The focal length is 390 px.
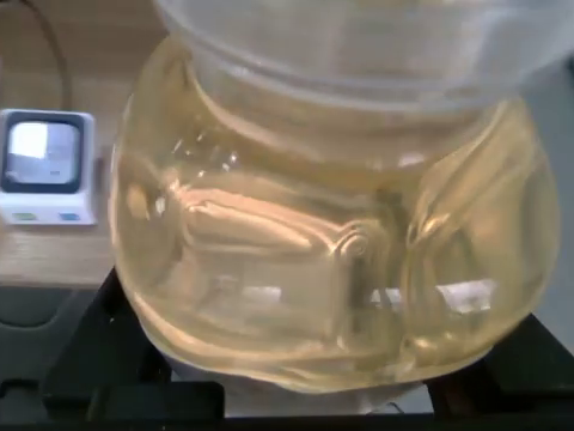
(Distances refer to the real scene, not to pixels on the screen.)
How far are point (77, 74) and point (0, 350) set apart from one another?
80.8cm

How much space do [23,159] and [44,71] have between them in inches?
6.75

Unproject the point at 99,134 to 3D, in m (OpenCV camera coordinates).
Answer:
(-0.243, -0.105, 0.481)

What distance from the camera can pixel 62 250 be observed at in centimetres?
42.7

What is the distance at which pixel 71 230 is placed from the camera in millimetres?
436

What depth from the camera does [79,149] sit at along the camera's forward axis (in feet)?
1.35

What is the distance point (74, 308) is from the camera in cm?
99.2

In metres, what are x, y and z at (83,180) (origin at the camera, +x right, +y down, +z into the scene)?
(-0.222, -0.039, 0.403)

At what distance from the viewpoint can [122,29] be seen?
0.54 metres

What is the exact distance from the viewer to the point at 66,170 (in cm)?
40.0

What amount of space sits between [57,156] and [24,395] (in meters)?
0.83

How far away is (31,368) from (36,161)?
789 millimetres

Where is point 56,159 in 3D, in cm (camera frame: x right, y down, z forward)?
(-25.1, -6.1, 39.9)

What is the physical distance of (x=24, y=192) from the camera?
0.38 m

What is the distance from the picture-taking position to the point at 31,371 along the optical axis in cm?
92.0

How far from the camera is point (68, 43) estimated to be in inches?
20.05

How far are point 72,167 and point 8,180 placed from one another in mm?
63
